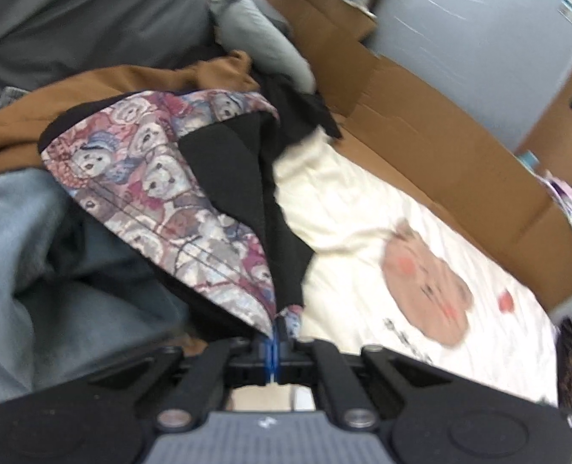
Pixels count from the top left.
How far from the camera would you say pixel 387,329 is?
Options: 6.4 inches | 13.5 inches | 9.3 inches

13.5 inches

Estimate the camera's range to pixel 391,185.
Options: 15.4 inches | 23.7 inches

23.7 inches

Depth-wise, how much farther is pixel 410,22 than pixel 9,234?
Options: 14.0 inches | 7.8 inches

14.0 inches

